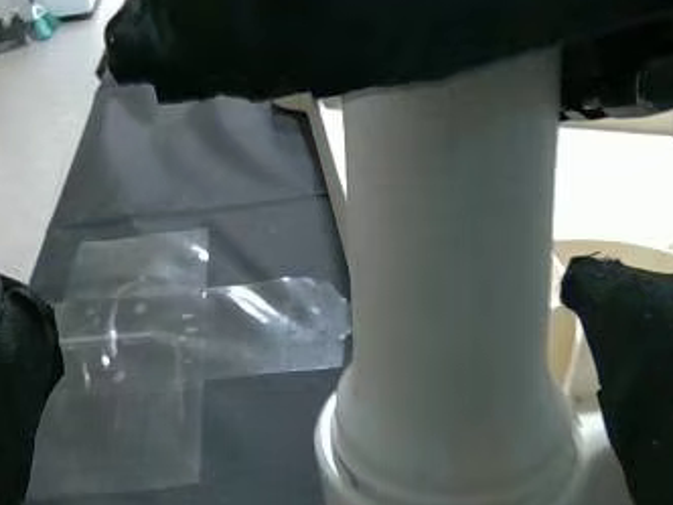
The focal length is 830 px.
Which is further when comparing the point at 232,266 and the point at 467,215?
the point at 232,266

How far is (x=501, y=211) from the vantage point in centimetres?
14.0

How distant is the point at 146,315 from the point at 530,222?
0.168 metres

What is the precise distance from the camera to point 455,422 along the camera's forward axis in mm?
160

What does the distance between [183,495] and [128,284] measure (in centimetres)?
11.0

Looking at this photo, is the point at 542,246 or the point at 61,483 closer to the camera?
the point at 542,246

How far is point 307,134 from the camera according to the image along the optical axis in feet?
1.347

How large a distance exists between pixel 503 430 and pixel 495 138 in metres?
0.060

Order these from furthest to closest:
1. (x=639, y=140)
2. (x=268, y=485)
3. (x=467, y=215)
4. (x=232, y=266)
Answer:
(x=639, y=140) > (x=232, y=266) > (x=268, y=485) > (x=467, y=215)

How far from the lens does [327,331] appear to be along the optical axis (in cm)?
26.4

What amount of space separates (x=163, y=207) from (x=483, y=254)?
0.232m

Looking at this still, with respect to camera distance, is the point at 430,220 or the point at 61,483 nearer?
the point at 430,220

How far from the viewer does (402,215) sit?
0.471 feet

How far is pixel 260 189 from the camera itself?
36.0 cm

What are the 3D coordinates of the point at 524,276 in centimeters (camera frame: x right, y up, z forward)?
(3.3, -0.4, 14.9)

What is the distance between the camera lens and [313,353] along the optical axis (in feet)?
0.831

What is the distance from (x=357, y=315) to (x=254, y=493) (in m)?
0.067

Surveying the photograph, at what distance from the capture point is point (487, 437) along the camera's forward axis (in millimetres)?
160

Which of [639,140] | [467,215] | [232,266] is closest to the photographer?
[467,215]

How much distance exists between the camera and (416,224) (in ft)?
0.469

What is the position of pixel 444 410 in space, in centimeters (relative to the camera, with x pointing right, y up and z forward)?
(2.0, -3.0, 15.9)

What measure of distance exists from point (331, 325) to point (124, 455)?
8.0 cm

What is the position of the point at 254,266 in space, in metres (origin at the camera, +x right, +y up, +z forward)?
(-0.032, -0.006, 0.302)
